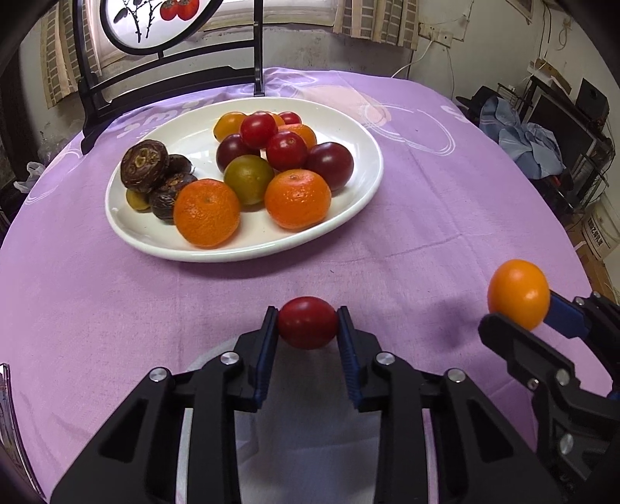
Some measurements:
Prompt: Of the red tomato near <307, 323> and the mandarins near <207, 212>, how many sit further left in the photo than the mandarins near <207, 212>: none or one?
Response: none

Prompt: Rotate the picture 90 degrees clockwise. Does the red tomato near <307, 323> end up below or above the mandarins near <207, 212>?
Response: below

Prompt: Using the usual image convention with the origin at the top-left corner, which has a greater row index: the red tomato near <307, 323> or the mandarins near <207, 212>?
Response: the red tomato

